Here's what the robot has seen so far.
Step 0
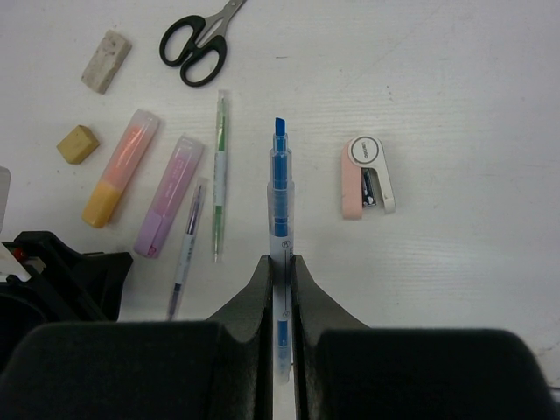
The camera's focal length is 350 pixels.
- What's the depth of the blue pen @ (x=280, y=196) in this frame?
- 12.6 centimetres
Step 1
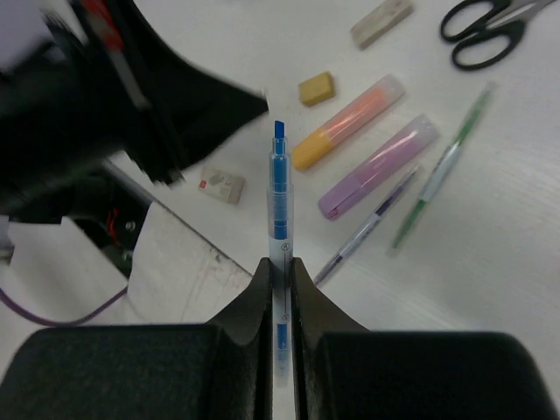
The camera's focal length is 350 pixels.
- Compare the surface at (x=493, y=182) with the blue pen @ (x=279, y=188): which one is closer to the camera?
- The blue pen @ (x=279, y=188)
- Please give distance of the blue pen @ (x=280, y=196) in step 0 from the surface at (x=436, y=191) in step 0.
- 20.1 centimetres
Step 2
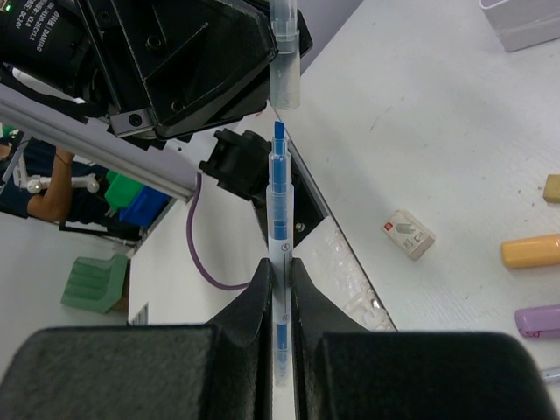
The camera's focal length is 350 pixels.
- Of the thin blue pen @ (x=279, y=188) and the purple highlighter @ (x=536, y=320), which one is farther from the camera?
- The purple highlighter
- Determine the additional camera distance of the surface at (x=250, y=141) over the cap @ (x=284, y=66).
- 36.6 centimetres
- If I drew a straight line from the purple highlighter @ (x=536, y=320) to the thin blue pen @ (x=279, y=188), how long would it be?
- 25.5 centimetres
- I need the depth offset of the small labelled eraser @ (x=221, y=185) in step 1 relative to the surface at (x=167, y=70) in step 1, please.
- 19.4 centimetres
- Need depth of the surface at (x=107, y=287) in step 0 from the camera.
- 29.7 centimetres
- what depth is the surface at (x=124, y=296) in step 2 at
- 240.8 centimetres
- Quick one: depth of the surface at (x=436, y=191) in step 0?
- 28.2 centimetres
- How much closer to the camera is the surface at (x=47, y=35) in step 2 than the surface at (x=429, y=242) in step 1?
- 8.1 centimetres
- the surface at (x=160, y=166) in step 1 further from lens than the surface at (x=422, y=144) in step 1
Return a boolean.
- False
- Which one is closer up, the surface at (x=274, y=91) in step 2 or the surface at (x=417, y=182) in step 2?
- The surface at (x=274, y=91) in step 2
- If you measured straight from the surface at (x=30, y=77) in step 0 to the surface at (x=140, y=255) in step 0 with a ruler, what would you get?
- 20.7 centimetres
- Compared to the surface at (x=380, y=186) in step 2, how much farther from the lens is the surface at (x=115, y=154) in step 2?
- 28.8 centimetres
